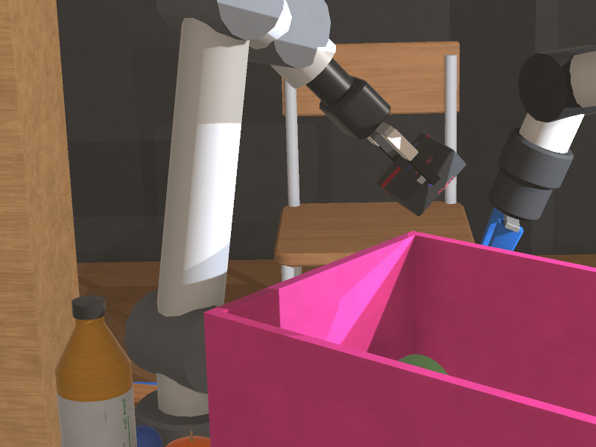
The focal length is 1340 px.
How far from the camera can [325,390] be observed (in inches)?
41.86

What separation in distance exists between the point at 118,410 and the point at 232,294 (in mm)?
2828

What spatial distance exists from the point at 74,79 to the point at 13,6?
5.652 ft

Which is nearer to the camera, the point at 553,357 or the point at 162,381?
the point at 553,357

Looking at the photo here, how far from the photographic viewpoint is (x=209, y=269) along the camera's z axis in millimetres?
1353

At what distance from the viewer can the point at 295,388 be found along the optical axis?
3.562ft

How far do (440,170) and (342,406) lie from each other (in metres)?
0.573

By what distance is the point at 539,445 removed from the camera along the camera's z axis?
3.073ft

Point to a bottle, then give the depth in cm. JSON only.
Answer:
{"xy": [94, 383], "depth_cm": 119.7}

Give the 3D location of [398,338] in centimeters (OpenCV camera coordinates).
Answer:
(10.1, 11.6, 134.7)

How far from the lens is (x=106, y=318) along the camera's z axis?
12.700ft

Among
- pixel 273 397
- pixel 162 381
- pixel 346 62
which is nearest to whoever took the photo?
pixel 273 397

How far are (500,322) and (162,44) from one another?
3.027 meters

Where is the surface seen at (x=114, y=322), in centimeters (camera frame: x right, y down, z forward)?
(-52.7, 28.3, 383.9)

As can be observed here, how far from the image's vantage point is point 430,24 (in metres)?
4.136

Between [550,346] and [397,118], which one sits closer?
[550,346]

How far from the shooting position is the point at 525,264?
4.134ft

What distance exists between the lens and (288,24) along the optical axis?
1.461 m
